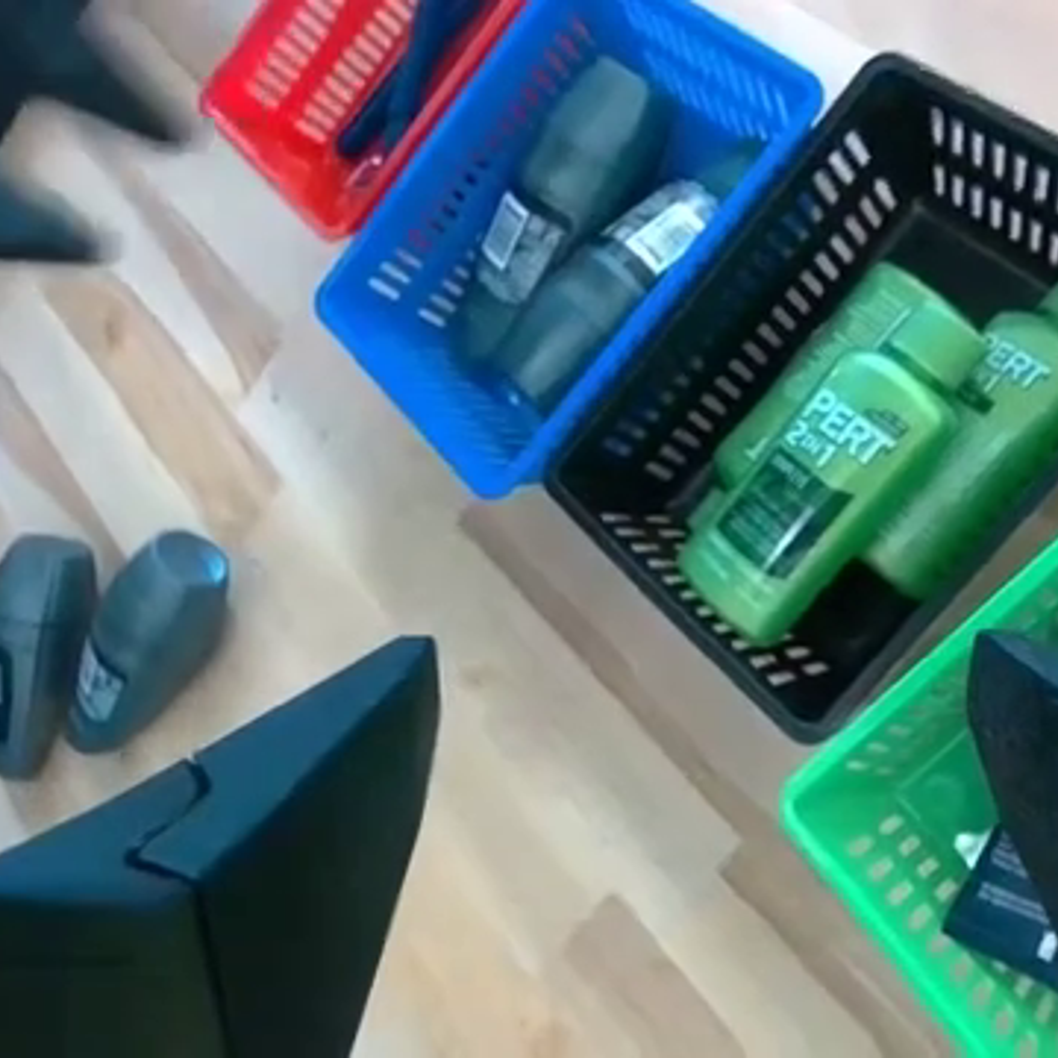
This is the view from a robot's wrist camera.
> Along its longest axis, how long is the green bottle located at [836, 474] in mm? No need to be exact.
97 mm.
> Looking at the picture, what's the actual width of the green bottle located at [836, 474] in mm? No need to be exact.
36 mm.
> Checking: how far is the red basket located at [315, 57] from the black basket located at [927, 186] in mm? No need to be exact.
247 mm.
